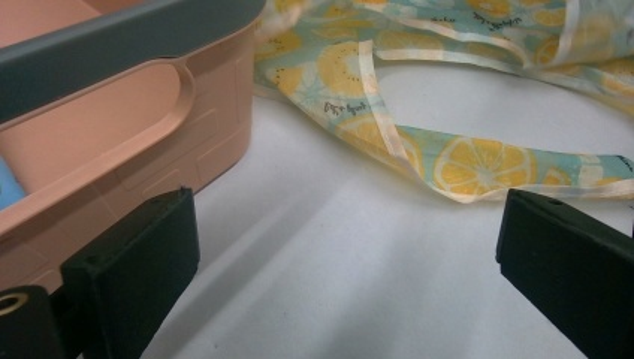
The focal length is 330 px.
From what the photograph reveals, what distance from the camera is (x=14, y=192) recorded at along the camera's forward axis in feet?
0.41

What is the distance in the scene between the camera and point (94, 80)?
7.5 cm

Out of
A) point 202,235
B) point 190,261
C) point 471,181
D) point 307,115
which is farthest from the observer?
point 307,115

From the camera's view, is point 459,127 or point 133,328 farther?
point 459,127

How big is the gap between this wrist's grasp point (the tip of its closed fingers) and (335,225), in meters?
0.04

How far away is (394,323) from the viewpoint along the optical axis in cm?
12.9

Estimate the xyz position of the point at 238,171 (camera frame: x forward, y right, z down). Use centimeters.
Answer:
(16.5, -4.0, -0.4)

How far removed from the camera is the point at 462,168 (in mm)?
172

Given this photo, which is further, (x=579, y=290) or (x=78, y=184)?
(x=78, y=184)

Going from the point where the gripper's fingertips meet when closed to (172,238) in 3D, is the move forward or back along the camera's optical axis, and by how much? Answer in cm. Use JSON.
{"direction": "back", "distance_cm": 3.7}

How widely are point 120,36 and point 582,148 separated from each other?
247 millimetres

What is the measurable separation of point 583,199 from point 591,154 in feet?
0.14

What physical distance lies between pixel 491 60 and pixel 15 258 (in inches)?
11.26

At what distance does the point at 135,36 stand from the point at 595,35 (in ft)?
0.94

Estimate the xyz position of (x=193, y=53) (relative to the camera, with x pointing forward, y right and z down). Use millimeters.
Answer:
(92, -35, -36)

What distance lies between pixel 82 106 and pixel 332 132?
13.8 centimetres

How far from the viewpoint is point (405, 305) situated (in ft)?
0.44

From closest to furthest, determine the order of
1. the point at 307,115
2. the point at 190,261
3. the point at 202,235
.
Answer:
the point at 190,261
the point at 202,235
the point at 307,115

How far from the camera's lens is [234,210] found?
152mm

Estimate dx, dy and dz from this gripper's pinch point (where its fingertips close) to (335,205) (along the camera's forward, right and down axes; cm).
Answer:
(4.6, -0.1, 0.5)

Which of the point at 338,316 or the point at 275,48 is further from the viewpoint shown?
the point at 275,48

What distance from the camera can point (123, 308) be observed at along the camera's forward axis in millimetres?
62

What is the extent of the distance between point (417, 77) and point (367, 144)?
9.1 cm

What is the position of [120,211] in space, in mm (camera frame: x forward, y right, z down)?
(112, -68, 11)

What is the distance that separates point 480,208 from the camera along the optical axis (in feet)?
0.55

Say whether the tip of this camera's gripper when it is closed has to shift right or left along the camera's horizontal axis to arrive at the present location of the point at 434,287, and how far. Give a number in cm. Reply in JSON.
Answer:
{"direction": "right", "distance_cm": 4.1}

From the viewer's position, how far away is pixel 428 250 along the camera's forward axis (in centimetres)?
15.0
